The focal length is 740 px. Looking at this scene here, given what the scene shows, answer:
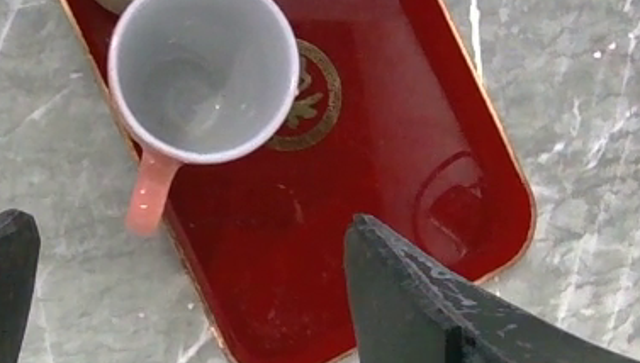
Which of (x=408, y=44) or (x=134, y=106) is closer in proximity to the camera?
(x=134, y=106)

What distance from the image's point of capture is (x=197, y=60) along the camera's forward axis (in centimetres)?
32.0

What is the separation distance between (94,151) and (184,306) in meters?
0.083

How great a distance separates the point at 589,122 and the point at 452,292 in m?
0.332

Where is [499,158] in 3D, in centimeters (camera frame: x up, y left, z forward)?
(1.2, -8.7, 37.5)

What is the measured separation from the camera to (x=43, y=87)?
1.064 ft

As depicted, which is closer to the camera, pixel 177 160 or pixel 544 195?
pixel 177 160

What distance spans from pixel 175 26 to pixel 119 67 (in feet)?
0.131

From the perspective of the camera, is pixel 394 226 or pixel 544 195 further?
pixel 544 195

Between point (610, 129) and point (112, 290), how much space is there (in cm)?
27.2

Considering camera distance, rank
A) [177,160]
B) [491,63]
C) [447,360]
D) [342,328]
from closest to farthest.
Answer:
[447,360] → [177,160] → [342,328] → [491,63]

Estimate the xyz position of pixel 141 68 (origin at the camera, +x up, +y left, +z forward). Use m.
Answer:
(0.046, 0.072, 0.289)

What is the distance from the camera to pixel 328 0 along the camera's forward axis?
365mm

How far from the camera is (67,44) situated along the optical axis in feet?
1.076

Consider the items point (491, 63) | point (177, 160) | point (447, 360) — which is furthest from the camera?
point (491, 63)

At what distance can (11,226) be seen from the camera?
0.127 metres

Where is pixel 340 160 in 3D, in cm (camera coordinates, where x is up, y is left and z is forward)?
(1.1, -0.9, 36.4)

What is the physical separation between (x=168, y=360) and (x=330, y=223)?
10.0 cm

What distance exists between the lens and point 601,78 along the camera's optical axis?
41.2 centimetres

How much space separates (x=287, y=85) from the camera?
264 mm

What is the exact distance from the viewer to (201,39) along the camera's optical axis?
0.991 feet

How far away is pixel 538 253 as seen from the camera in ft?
1.301

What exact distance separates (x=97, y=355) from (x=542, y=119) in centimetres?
25.4
